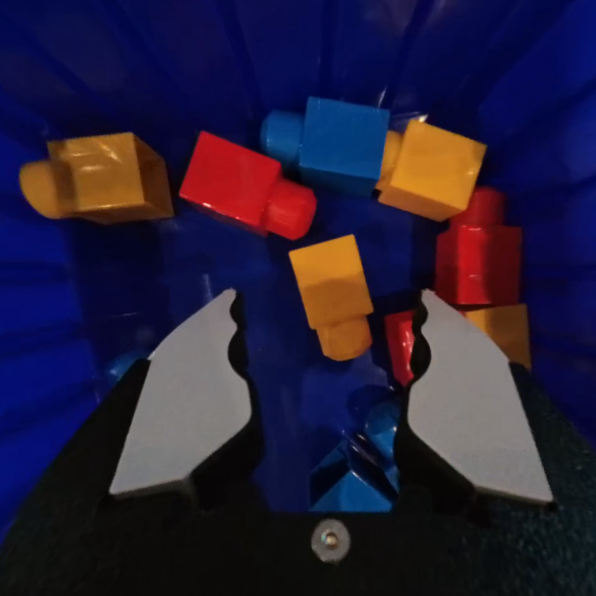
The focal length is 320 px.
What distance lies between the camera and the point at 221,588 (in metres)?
0.044

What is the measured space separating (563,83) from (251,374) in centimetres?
19.3

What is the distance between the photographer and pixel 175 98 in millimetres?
149

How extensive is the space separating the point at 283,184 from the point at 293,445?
5.72 inches

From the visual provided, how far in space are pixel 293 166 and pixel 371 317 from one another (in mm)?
90

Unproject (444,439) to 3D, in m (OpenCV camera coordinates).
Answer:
(0.032, 0.030, 0.065)

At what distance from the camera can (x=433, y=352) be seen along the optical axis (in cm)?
8.9

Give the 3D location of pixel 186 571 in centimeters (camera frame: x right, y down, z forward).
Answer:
(-1.5, 3.9, 4.6)

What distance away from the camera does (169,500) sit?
5.9 centimetres

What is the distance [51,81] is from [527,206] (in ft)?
0.662

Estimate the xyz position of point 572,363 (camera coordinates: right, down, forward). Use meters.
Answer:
(0.117, 0.028, 0.125)

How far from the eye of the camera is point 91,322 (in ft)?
0.637

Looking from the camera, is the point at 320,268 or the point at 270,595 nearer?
the point at 270,595

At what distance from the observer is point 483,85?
159 millimetres

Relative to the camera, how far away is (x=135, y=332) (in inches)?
7.63

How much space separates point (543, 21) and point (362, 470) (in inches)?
8.29

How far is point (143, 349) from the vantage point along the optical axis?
0.192 meters

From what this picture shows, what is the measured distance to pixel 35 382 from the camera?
161mm

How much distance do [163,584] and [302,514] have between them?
0.021 metres
